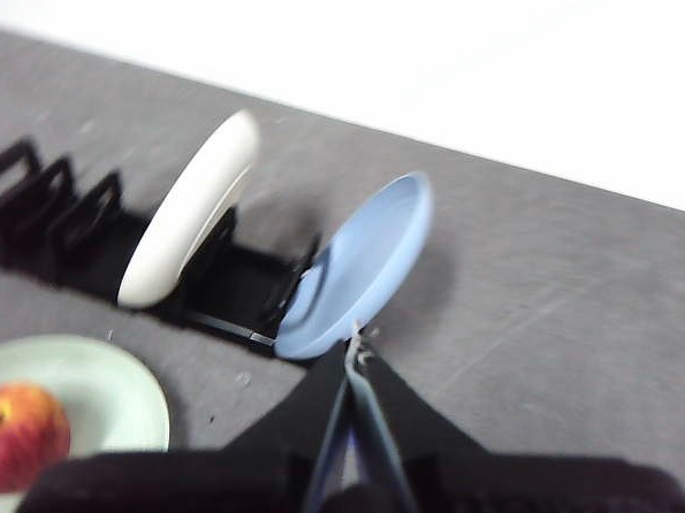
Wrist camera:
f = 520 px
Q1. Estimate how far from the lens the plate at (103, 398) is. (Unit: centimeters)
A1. 43.7 cm

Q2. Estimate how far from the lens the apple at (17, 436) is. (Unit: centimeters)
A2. 33.9 cm

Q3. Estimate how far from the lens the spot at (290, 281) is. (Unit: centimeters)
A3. 52.9 cm

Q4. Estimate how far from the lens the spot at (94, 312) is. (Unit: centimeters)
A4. 50.0 cm

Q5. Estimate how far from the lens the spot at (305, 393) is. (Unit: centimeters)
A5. 9.8 cm

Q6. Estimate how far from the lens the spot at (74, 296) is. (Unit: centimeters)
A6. 51.0 cm

